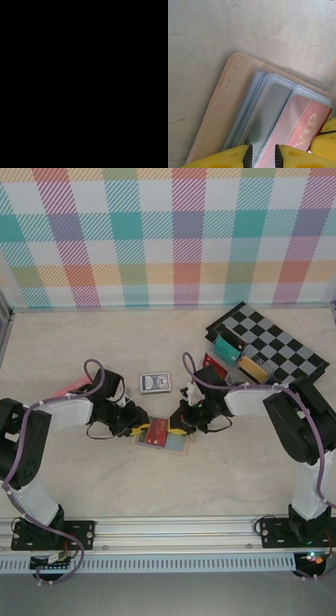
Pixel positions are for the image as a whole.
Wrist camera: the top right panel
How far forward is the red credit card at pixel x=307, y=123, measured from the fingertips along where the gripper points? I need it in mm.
To be level with the red credit card at pixel x=307, y=123, the gripper must still advance 28 millimeters.
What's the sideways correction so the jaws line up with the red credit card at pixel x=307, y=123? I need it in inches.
Laterally, the red credit card at pixel x=307, y=123 lies away from the gripper tips by 1.2 inches right.
